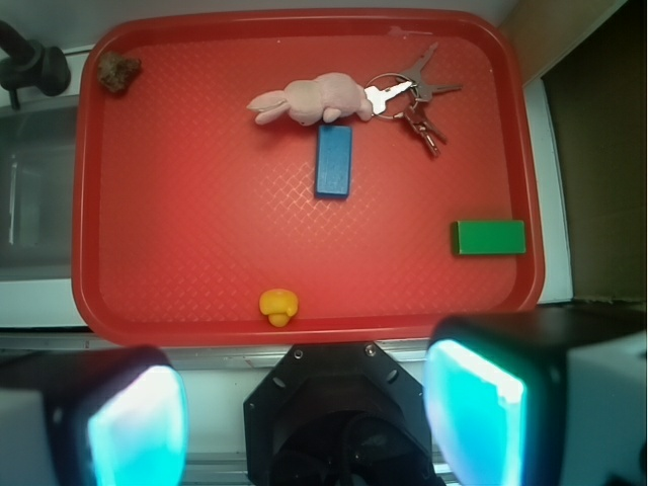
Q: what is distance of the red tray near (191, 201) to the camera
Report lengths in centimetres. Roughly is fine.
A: Seen from the camera, the red tray near (191, 201) lies at a depth of 30 centimetres.
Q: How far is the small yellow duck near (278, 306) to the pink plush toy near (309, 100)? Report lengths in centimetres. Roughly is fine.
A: The small yellow duck near (278, 306) and the pink plush toy near (309, 100) sit about 17 centimetres from each other.
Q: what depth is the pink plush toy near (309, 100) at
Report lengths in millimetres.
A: The pink plush toy near (309, 100) is at a depth of 267 millimetres.
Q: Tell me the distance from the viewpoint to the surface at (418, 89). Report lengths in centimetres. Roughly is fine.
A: The estimated depth of the surface at (418, 89) from the camera is 30 centimetres.
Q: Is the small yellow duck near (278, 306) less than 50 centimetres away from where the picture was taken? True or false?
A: true
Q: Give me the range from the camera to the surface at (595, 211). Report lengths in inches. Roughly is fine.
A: The surface at (595, 211) has a depth from the camera of 11 inches.
